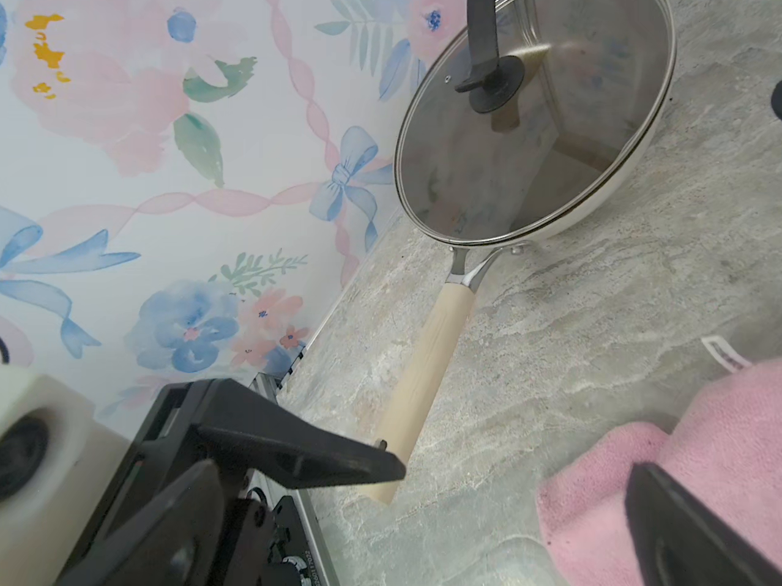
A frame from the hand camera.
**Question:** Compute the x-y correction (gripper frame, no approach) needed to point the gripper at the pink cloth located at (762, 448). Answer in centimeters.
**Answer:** Right: 19.0cm, down: 11.4cm.

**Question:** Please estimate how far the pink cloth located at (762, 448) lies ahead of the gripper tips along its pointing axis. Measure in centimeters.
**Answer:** 10.4cm.

